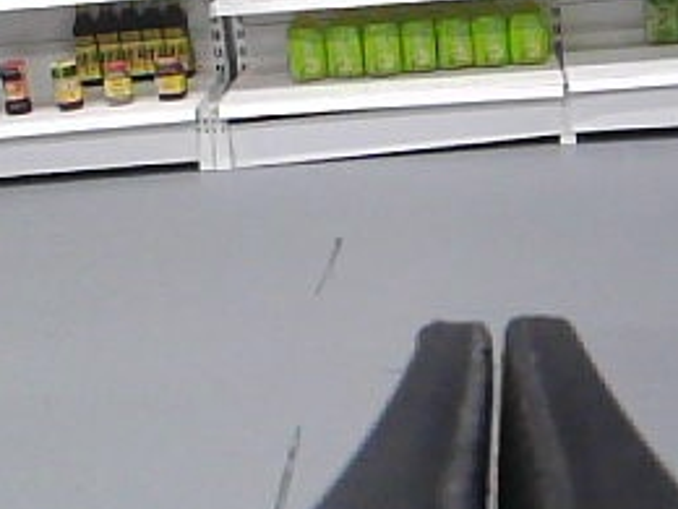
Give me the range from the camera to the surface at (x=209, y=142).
Its depth is about 3257 mm.

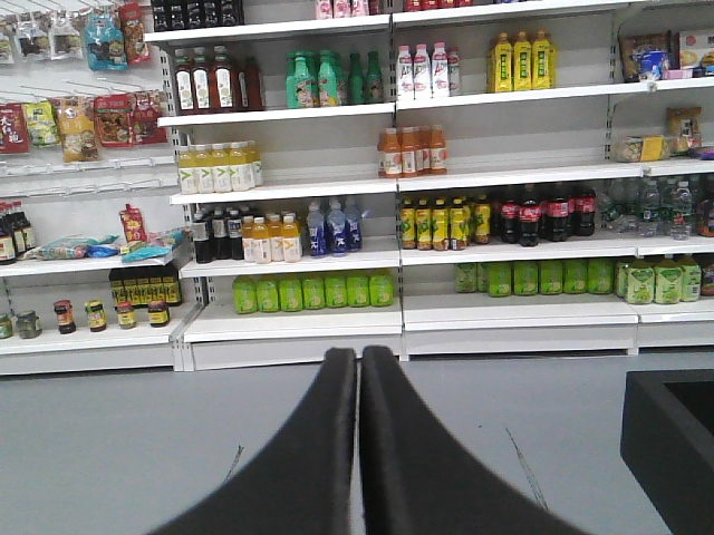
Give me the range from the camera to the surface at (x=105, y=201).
Its depth is about 2470 mm.

